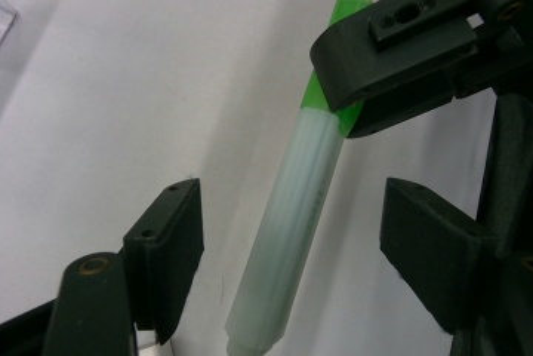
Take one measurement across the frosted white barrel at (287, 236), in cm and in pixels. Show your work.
Physical size: about 1.7 cm
Edge pixels: (260, 227), (310, 244)
Size in the image = sqrt((310 - 260)^2 + (244 - 227)^2) = 53 px
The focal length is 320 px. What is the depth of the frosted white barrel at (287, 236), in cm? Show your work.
Depth = focal length * physical size / size in the image = 320 * 1.7 / 53 = 10.3 cm
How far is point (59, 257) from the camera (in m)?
0.183
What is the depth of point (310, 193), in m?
0.099
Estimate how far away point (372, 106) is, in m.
0.116
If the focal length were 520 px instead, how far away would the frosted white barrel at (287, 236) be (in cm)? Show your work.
Depth = focal length * physical size / size in the image = 520 * 1.7 / 53 = 16.7 cm
